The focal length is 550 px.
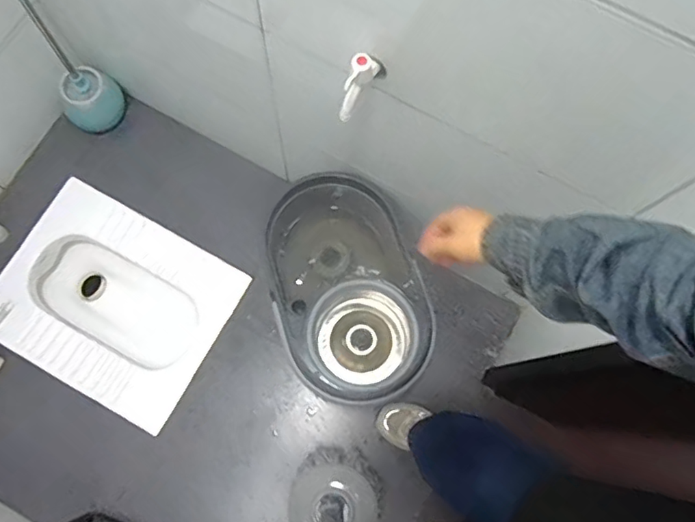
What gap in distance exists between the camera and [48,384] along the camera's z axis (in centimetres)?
128.0

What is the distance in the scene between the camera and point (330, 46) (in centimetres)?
78.9

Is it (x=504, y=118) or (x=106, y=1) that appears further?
(x=106, y=1)

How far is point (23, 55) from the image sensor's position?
4.859ft

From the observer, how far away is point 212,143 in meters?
1.50

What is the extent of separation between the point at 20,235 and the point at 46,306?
235mm

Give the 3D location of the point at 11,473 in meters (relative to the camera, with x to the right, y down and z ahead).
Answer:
(-0.777, 0.492, 1.227)

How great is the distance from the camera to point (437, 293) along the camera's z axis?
135.6 centimetres

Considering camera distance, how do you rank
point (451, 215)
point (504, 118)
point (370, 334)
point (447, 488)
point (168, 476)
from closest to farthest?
1. point (451, 215)
2. point (504, 118)
3. point (447, 488)
4. point (370, 334)
5. point (168, 476)

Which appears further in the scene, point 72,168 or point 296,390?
point 72,168

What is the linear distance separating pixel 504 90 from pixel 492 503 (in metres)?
0.55

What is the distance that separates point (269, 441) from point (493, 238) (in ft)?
3.00

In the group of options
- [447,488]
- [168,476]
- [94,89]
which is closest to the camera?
[447,488]

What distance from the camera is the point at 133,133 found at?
4.865 feet

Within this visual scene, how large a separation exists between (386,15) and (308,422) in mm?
881

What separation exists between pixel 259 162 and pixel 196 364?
545 millimetres

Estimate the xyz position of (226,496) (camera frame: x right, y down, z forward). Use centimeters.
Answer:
(-27.8, 53.8, 122.3)

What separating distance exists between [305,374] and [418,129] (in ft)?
1.57

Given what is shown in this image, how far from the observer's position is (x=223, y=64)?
1336 millimetres

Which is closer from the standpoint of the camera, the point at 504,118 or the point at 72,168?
the point at 504,118

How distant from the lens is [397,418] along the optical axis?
1209 millimetres

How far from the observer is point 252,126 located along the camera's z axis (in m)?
1.40

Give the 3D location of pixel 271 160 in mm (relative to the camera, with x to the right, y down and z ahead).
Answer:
(-198, -260, 1421)
